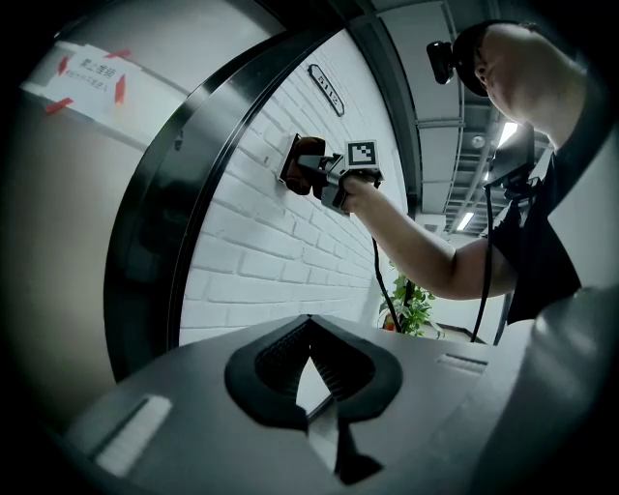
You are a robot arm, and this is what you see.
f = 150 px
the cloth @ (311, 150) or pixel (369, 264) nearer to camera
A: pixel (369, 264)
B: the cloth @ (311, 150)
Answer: B
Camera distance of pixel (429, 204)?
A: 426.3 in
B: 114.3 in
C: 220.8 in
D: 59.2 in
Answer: B
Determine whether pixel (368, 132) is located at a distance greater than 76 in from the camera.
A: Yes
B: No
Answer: B
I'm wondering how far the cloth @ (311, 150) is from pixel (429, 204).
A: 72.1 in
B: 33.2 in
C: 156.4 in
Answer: C
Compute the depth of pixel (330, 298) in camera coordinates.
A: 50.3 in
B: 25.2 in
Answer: B
